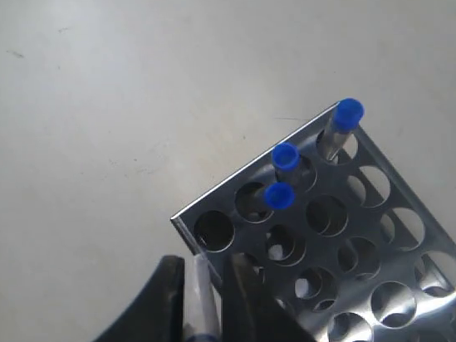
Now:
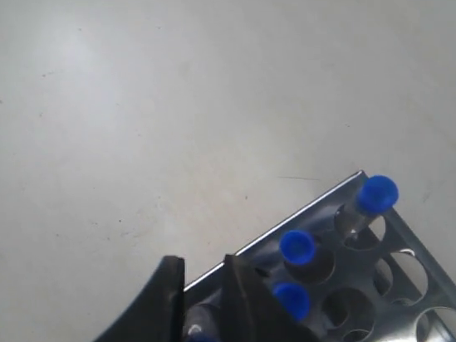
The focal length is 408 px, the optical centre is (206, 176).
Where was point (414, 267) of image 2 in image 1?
[379, 179]
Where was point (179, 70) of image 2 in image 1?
[182, 24]
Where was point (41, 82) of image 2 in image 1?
[57, 37]
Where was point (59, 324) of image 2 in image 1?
[87, 246]
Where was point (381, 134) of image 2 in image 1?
[362, 78]
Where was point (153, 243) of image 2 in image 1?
[164, 178]
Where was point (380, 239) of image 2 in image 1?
[353, 156]
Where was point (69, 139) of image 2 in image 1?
[85, 89]
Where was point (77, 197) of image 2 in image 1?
[96, 140]
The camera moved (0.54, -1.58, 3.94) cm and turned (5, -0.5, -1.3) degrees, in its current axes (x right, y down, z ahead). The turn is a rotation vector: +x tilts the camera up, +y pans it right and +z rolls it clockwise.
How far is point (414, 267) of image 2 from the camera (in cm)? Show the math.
Same point in image 1: (379, 179)
Lens distortion: small
With the camera's turn undone = (379, 179) rotated by (-5, 0.5, 1.3) degrees = (384, 219)
Shift in y = 219 − 267 = -48 px
Pixels from centre = 219 − 176 = 43 px
Depth = (focal length × move down − pixels from centre × move ahead) / shift = (408 × (-1.58) − 43 × 3.94) / (-48) = (-644.64 − 169.42) / (-48) = -814.06 / (-48) = 17.0 cm
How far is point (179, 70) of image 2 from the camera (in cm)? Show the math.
Same point in image 1: (182, 24)
Lens distortion: small
With the camera's turn undone = (182, 24) rotated by (-5, 0.5, 1.3) degrees = (189, 63)
Shift in x = 189 − 179 = 10 px
Pixels from centre = 189 − 206 = -17 px
Depth = (focal length × move right − pixels from centre × move ahead) / shift = (408 × 0.54 − (-17) × 3.94) / 10 = (220.32 − (-66.98)) / 10 = 287.3 / 10 = 28.7 cm
